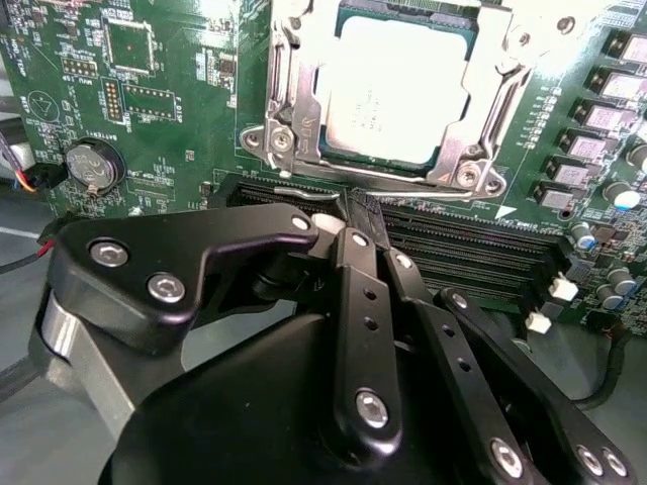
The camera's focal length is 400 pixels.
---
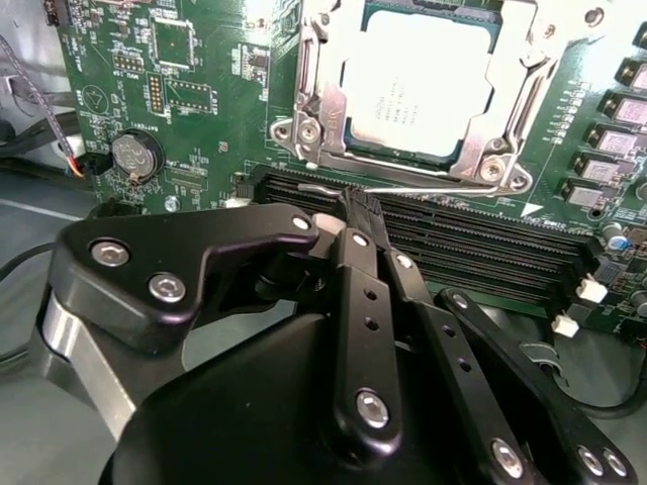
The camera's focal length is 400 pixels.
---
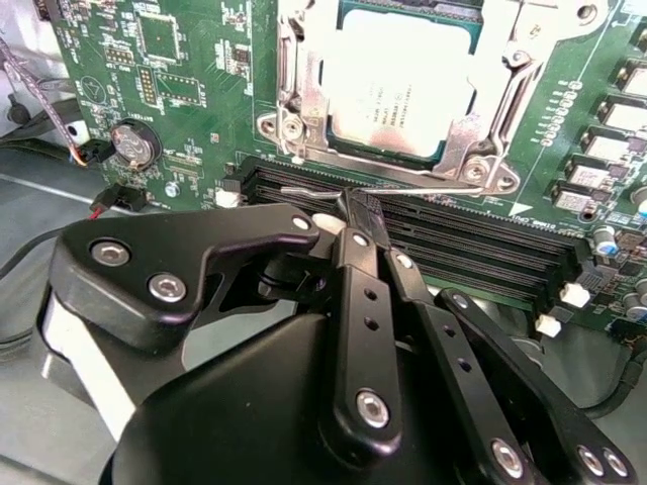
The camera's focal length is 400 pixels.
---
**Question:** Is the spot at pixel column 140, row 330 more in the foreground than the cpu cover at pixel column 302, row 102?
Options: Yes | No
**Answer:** Yes

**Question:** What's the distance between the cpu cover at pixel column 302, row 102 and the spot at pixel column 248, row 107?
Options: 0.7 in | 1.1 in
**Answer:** 1.1 in

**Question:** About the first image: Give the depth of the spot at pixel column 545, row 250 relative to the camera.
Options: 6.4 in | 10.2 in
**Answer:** 6.4 in

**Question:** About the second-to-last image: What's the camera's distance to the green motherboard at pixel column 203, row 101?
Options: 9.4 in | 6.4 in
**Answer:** 6.4 in

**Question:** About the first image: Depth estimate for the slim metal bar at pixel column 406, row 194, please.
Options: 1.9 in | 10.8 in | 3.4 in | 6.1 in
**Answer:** 6.1 in

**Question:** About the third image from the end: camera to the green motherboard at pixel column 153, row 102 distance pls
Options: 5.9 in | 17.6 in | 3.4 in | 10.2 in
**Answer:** 5.9 in

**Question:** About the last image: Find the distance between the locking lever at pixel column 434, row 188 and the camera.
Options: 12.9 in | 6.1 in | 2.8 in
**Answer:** 6.1 in

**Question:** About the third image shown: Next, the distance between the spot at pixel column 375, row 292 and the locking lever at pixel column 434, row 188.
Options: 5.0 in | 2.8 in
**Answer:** 2.8 in

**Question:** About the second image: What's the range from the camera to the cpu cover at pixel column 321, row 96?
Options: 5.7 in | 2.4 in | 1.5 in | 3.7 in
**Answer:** 5.7 in

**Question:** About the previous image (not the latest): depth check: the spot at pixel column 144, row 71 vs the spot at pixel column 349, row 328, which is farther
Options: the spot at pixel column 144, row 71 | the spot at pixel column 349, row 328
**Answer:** the spot at pixel column 144, row 71

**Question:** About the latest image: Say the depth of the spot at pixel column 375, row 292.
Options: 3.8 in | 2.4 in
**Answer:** 3.8 in

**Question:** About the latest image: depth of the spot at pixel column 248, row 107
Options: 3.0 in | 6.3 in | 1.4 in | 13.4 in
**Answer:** 6.3 in

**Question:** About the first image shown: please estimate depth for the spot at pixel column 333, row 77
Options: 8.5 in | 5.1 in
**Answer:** 5.1 in

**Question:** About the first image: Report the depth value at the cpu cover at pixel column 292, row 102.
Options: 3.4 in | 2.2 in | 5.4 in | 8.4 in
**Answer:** 5.4 in

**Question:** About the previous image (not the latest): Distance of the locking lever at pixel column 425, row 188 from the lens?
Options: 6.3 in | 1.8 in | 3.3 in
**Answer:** 6.3 in

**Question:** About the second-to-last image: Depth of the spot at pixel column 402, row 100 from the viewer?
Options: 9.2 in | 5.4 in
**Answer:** 5.4 in

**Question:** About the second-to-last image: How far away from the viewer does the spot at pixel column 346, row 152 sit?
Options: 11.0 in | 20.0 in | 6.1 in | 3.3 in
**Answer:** 6.1 in

